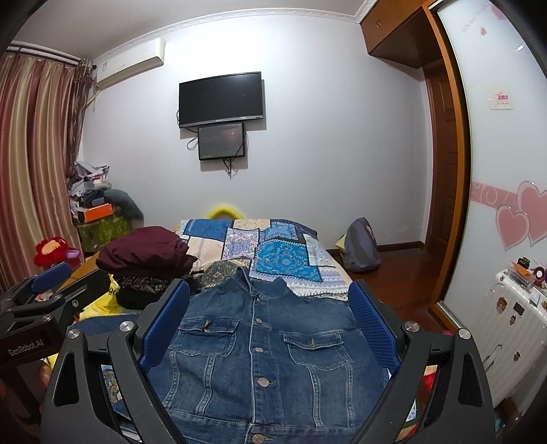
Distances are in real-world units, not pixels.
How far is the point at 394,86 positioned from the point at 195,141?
2.021 metres

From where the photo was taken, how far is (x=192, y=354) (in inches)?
11.14

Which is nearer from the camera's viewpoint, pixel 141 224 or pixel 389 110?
pixel 389 110

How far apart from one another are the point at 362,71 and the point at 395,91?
38.8cm

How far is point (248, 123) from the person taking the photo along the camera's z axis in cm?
162.0

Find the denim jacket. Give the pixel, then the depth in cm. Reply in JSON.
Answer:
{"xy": [263, 358], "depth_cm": 29.7}

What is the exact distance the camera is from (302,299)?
581mm

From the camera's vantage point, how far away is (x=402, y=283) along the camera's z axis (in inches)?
54.33

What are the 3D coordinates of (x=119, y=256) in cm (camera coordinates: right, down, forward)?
(-41.1, 8.3, 48.2)

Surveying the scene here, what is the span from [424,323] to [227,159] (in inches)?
75.77

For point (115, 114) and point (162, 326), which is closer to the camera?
point (162, 326)

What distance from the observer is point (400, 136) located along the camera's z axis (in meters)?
1.618

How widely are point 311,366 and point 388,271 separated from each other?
1615mm

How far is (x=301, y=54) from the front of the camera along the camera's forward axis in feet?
4.630

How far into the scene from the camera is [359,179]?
1.752m

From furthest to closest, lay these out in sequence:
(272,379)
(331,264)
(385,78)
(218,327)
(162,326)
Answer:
(385,78)
(331,264)
(218,327)
(272,379)
(162,326)

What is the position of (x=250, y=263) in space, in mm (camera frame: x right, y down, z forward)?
(-57, 133, 762)

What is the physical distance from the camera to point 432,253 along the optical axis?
1.679 m
